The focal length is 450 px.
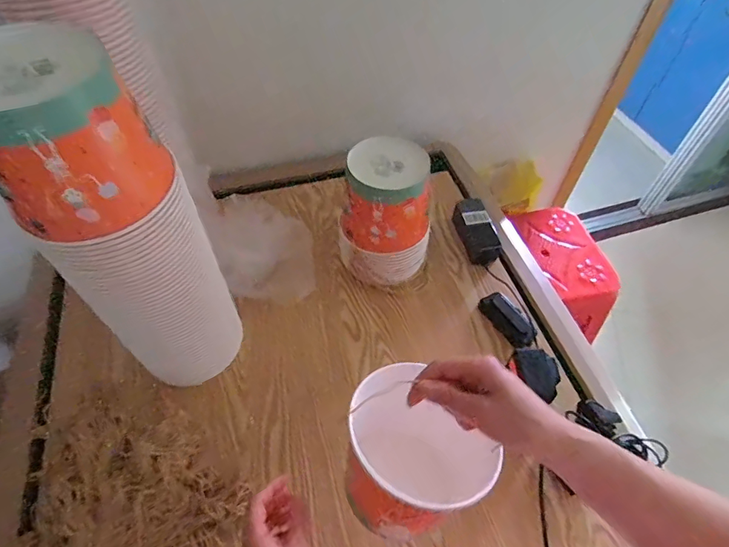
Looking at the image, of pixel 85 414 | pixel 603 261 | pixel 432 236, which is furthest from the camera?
pixel 603 261

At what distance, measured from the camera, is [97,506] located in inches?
21.99

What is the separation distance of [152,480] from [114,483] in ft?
0.153

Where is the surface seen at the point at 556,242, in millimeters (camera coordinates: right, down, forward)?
(479, -78, 1113)

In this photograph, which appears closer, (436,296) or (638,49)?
(436,296)

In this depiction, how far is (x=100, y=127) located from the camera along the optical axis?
1.216 feet

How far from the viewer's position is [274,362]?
0.737 metres

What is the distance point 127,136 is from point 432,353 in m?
0.545

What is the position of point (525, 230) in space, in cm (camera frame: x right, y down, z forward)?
(41.1, -11.0, 113.7)

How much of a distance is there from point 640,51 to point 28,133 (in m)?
1.451

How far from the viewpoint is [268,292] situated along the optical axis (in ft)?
2.619

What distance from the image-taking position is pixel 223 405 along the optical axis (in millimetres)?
688

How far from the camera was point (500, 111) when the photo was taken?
1299mm

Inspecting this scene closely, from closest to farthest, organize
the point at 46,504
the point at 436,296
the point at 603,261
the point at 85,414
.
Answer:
the point at 46,504, the point at 85,414, the point at 436,296, the point at 603,261

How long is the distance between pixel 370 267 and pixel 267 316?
0.199 meters

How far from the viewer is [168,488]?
0.588m

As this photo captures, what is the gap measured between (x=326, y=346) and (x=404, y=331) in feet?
0.453

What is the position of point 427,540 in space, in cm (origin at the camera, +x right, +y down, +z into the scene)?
(8.3, 35.2, 58.9)

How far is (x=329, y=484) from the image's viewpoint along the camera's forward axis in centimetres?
61.8

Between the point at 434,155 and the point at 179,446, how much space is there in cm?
75.7

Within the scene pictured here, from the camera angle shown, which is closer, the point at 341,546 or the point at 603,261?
the point at 341,546

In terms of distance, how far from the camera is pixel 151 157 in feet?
1.400

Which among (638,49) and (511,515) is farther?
(638,49)
